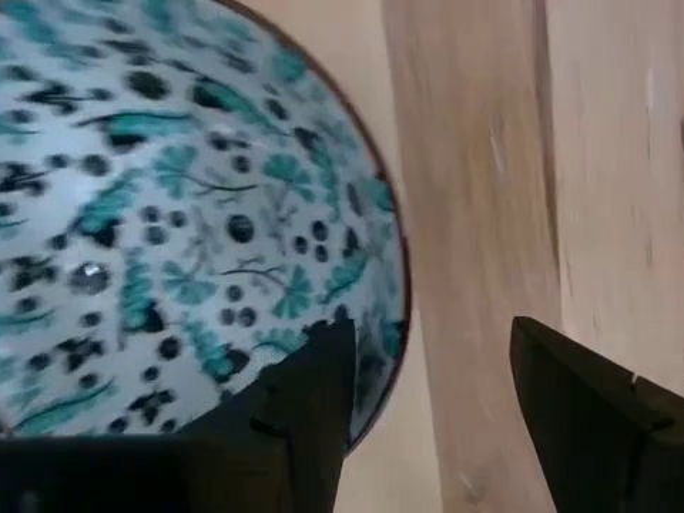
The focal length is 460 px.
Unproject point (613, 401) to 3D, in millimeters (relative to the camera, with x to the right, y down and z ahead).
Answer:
(39, 21, 62)

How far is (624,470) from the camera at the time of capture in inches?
2.30

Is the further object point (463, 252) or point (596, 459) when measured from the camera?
point (463, 252)

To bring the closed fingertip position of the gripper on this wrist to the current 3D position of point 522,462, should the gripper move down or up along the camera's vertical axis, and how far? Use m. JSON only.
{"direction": "down", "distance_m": 0.050}

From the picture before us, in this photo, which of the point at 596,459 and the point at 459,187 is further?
the point at 459,187

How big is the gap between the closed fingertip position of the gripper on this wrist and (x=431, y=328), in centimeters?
3.9

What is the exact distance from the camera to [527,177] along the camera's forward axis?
12.6cm

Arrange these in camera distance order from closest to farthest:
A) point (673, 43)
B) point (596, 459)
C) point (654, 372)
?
point (596, 459)
point (673, 43)
point (654, 372)

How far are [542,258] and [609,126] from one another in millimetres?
40

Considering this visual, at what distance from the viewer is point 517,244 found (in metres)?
0.131

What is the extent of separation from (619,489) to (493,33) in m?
0.110

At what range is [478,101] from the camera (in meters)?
0.125

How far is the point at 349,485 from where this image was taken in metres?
0.172

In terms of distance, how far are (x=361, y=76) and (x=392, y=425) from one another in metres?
0.114

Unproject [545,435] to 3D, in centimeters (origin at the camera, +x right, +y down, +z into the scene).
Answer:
(3.8, 3.4, 8.3)

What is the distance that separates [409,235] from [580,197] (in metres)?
0.050

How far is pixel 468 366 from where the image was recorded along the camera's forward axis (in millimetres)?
145

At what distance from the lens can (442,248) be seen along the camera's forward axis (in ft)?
0.453

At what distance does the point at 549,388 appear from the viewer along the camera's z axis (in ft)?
0.264

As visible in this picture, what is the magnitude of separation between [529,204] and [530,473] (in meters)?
0.091

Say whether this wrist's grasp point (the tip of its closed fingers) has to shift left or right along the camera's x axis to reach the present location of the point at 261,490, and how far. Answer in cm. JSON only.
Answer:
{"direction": "left", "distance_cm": 3.2}

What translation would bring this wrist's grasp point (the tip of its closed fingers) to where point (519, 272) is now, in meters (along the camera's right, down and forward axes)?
(0.029, -0.014, 0.026)

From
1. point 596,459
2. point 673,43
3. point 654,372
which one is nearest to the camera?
point 596,459

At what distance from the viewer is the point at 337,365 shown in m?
0.085

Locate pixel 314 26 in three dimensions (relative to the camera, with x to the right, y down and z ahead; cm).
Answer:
(-0.8, -6.6, 13.4)

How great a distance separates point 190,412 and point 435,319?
77mm
